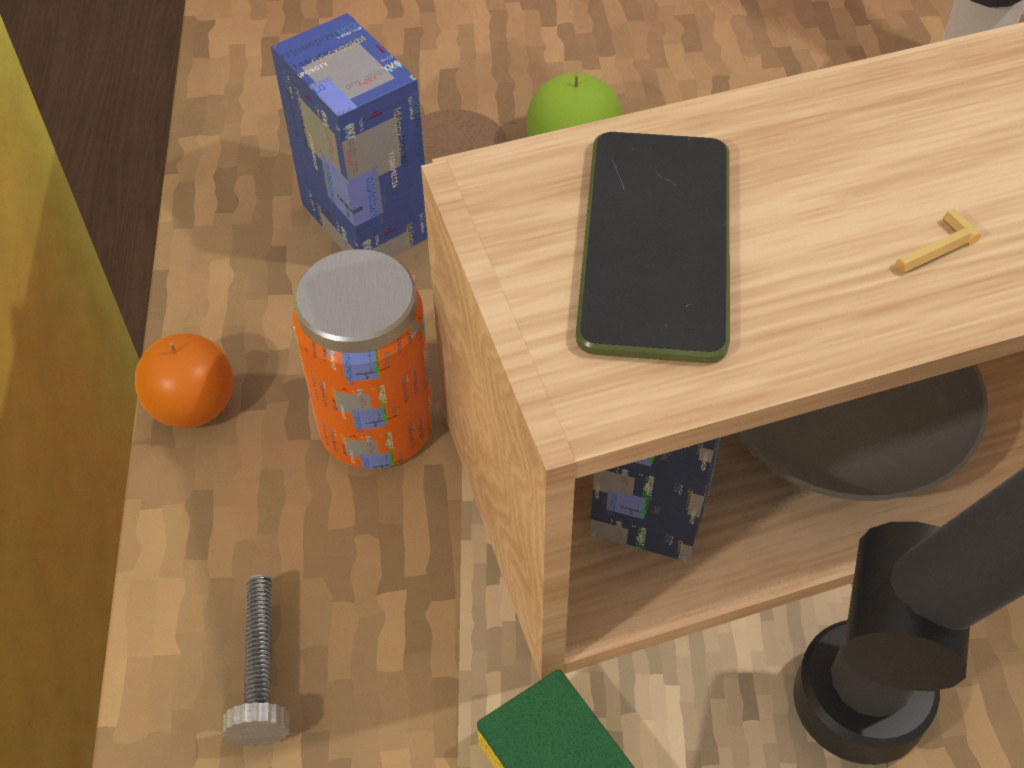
(1) What's the depth to the bolt at (256, 708)? [cm]
Solution: 72.1
(2) Could you tell me how far apart the hex key at (943, 244) and the bolt at (256, 708) really are? [cm]
Solution: 45.8
(3) Checking: how far is the spot at pixel (878, 344) from the phone at (657, 249)? [cm]
Solution: 12.1
(4) If I'm looking through this camera, how far away is the hex key at (943, 244)? [cm]
Solution: 64.9
(5) Between the box at (354, 136) and the phone at (657, 249), which is at greater depth?
Solution: box
(6) Let me know the depth of the spot at pixel (251, 610). [cm]
Solution: 77.3
(7) Is the distance from the camera to the spot at pixel (878, 344) smaller than the distance from the camera to the spot at pixel (625, 578)?
Solution: yes
(8) Need the farther of the spot at pixel (929, 67) and the spot at pixel (596, 275) from the camera.
Solution: spot at pixel (929, 67)
